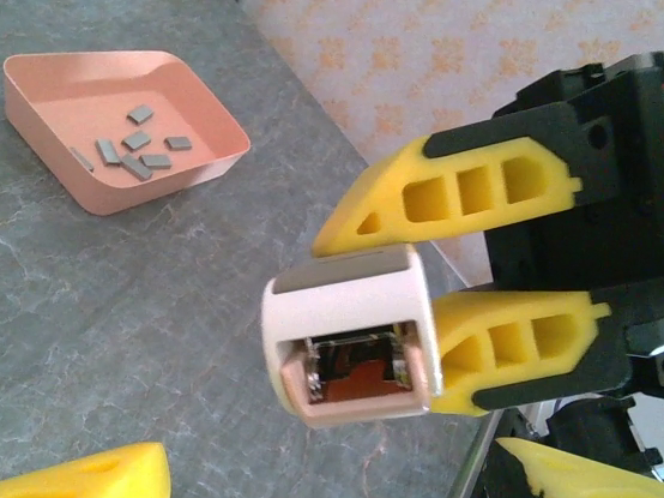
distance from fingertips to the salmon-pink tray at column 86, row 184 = 32.0 centimeters.
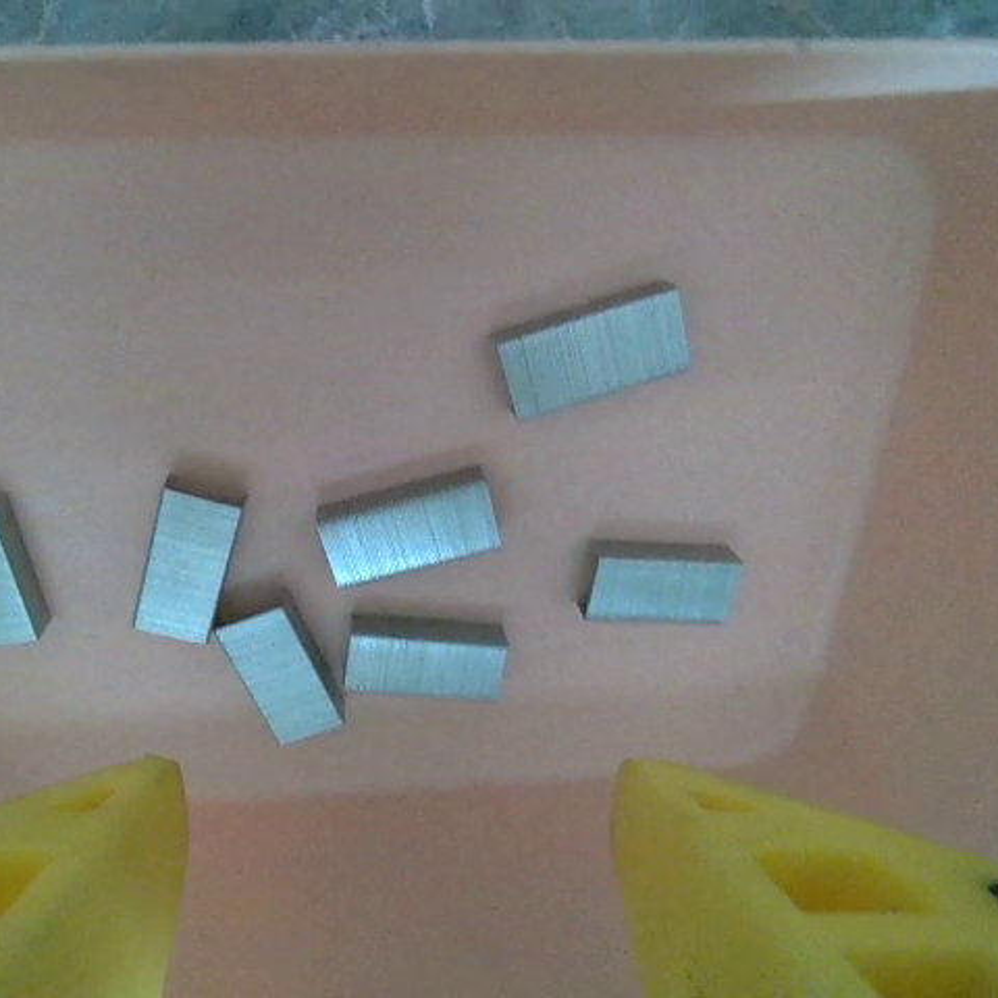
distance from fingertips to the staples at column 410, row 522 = 4.6 centimeters.
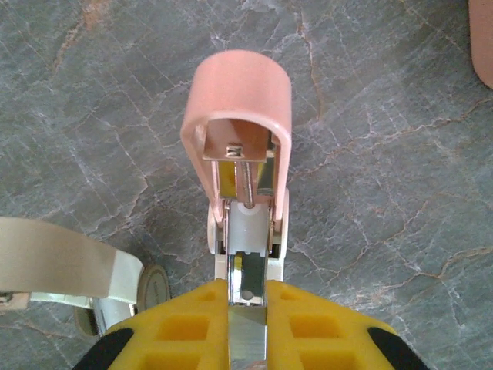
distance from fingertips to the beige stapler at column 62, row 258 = 5.3 centimeters.
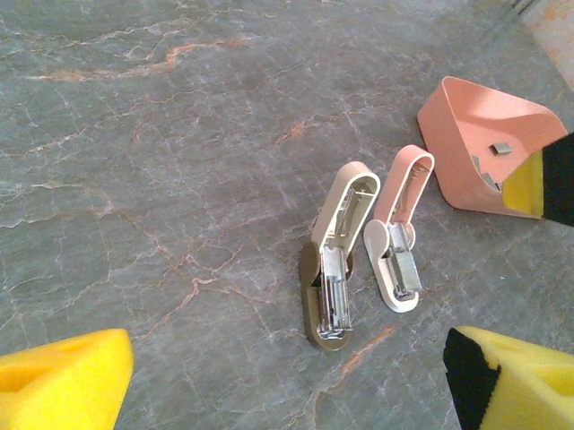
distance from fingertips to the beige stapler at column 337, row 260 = 13.3 centimeters.
